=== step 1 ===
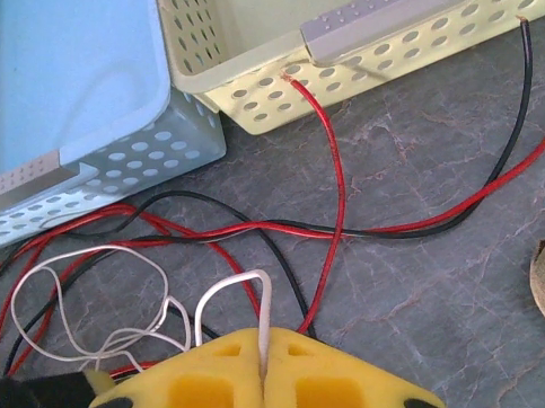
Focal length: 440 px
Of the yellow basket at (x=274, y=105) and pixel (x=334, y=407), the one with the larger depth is the yellow basket at (x=274, y=105).
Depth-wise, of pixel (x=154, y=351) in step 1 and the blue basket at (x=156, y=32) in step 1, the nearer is the blue basket at (x=156, y=32) in step 1.
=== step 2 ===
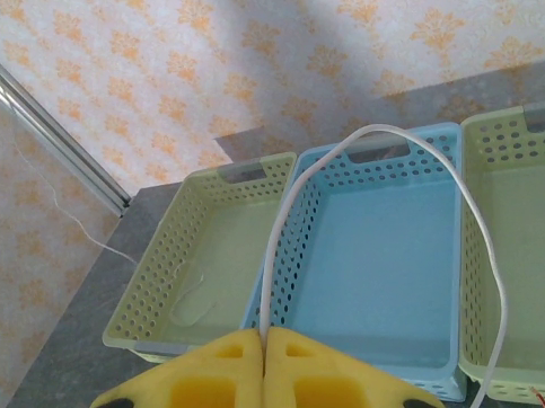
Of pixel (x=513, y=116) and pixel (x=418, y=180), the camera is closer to pixel (x=513, y=116).
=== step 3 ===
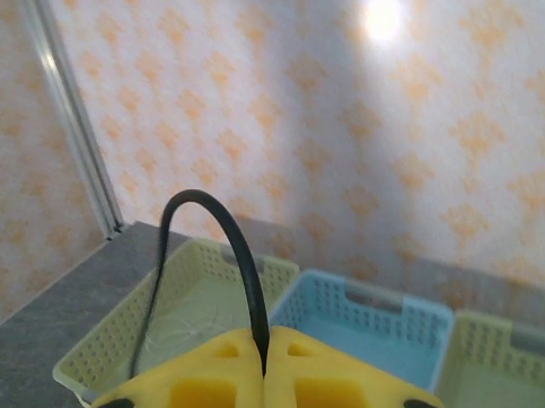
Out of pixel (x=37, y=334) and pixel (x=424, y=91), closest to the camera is pixel (x=424, y=91).
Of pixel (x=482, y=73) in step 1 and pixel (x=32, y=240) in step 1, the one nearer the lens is pixel (x=482, y=73) in step 1.
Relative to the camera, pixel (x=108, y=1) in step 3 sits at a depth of 67.8 cm.
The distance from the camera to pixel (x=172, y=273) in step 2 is 65.4 cm.
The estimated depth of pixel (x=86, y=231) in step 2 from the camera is 91.7 cm.
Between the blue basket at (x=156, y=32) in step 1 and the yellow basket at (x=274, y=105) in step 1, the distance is 7.2 cm.
